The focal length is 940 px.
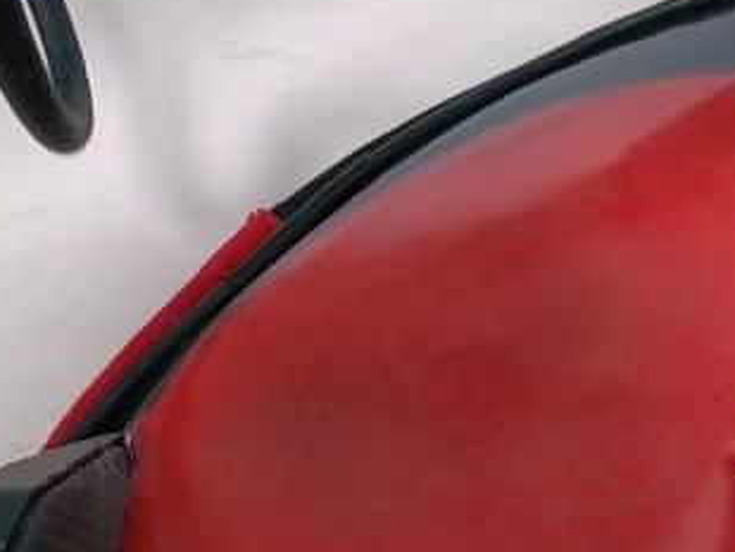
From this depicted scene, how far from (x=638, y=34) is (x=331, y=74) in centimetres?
6.2

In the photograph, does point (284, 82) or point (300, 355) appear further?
point (284, 82)

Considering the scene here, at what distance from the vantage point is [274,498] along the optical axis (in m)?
0.100

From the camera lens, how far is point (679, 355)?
4.31 inches

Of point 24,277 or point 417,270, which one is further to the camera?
point 24,277

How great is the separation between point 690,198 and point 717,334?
2.0 centimetres

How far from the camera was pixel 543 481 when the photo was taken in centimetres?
10.2

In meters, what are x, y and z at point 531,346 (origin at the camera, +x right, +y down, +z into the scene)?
(0.019, 0.008, 0.111)

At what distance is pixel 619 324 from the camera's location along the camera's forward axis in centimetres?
11.2

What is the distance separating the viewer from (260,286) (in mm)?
119

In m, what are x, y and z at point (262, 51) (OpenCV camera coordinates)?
(-0.021, -0.044, 0.189)

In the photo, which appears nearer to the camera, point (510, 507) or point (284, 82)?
point (510, 507)

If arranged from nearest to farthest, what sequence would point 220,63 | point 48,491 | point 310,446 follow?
point 48,491 < point 310,446 < point 220,63

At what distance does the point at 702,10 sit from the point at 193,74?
93 millimetres

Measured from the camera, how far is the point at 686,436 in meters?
0.104

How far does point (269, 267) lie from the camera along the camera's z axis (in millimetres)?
122

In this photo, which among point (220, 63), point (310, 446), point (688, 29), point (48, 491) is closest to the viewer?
point (48, 491)

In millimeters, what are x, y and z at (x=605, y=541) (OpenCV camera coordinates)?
(25, 28, 98)

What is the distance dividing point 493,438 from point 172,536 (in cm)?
3.7

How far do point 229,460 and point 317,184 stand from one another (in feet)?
0.155

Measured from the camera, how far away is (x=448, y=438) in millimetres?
105

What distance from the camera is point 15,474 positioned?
81 mm

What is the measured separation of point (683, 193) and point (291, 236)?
1.99 inches
